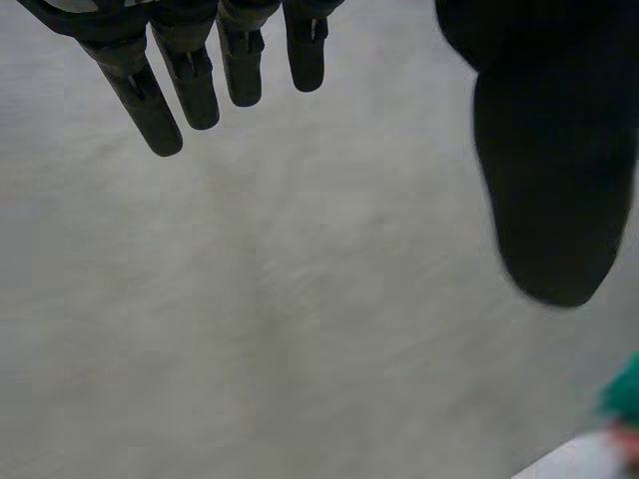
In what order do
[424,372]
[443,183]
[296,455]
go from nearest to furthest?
[296,455]
[424,372]
[443,183]

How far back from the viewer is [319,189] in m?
0.798

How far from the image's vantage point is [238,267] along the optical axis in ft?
2.258

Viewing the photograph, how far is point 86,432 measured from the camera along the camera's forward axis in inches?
21.22

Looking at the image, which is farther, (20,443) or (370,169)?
(370,169)

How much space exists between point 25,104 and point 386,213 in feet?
2.221

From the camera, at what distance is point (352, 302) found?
2.483ft

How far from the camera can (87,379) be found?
557mm

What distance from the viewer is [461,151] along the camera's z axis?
3.263ft

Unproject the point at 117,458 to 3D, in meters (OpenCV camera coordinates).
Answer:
(-0.285, 0.303, 0.544)

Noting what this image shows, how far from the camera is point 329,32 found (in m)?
0.931

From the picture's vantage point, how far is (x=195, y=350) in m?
0.624

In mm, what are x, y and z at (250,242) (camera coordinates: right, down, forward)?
(-127, 0, 710)

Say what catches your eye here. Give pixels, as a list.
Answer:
- green cloth [625,393]

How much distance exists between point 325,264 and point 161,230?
0.991 feet

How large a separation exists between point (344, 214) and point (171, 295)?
369 mm

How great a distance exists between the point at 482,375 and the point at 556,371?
0.226 meters

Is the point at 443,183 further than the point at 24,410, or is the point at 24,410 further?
the point at 443,183
